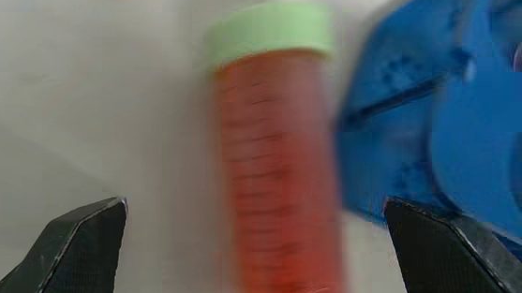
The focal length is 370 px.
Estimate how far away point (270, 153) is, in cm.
9.5
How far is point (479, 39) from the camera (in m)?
0.090
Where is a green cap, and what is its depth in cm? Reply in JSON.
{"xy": [271, 30], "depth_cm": 9.5}
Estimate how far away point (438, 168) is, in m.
0.089
